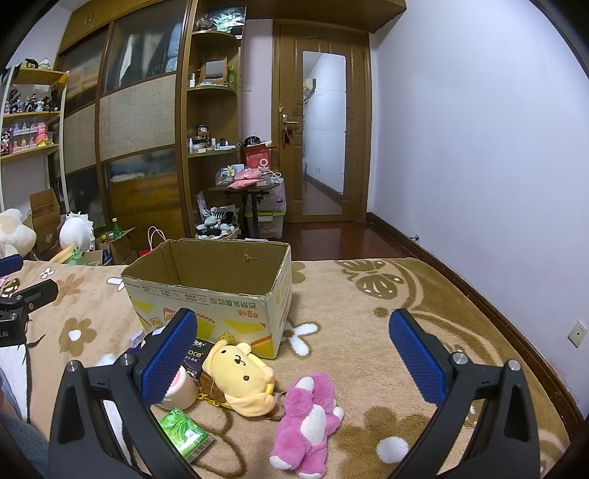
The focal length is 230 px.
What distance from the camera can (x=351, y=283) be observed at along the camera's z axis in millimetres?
447

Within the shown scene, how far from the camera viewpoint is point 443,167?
1129 mm

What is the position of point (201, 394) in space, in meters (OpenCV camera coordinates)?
(-0.113, 0.182, 0.215)

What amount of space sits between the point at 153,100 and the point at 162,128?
0.220 metres

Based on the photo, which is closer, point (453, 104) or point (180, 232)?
point (453, 104)

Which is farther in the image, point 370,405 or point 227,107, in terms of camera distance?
point 227,107

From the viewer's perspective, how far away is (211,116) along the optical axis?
4.417 ft

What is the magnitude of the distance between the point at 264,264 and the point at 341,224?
1.922 meters

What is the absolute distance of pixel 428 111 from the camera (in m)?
1.132

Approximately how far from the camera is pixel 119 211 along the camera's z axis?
52.26 inches

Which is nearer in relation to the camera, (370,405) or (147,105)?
(370,405)

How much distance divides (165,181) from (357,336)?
1513 millimetres

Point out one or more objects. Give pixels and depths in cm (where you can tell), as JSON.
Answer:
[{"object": "cardboard box", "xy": [210, 294], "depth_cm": 24.6}, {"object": "pink bear", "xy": [306, 416], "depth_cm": 16.3}, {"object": "blanket", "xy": [368, 331], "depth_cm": 31.6}, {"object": "yellow bear", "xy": [239, 376], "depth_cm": 21.3}, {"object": "green tissue pack", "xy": [184, 431]}]

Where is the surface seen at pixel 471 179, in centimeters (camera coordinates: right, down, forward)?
(95.7, -35.1, 92.0)

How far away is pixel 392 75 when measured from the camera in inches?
54.88

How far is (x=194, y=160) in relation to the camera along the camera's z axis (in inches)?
51.44

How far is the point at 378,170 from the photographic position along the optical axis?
1.965 m

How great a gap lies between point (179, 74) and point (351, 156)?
62.99 inches
